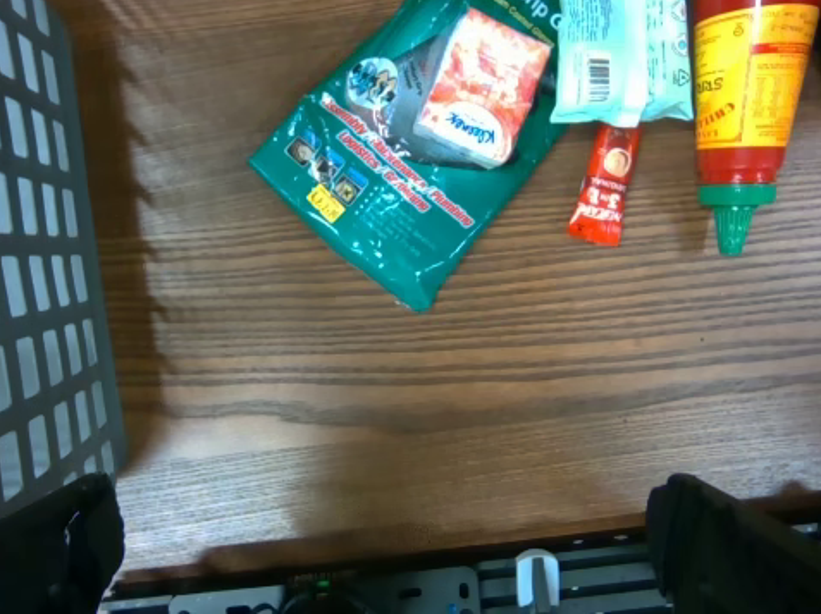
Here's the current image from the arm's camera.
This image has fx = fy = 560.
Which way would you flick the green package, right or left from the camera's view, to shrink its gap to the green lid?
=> right
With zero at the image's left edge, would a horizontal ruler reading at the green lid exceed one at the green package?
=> yes
